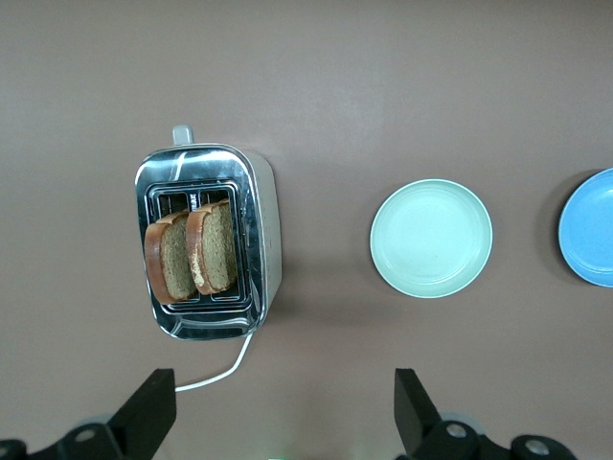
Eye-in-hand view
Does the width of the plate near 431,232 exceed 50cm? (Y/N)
N
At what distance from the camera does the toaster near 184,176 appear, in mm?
443
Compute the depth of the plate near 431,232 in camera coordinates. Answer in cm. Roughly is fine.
62
